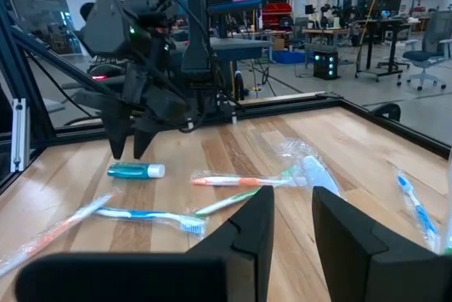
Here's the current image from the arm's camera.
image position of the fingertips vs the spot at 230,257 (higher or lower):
Higher
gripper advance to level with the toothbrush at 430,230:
168 mm
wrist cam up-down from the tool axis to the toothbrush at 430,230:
Down by 143 mm
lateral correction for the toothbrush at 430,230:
Right
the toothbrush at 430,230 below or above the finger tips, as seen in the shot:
Below
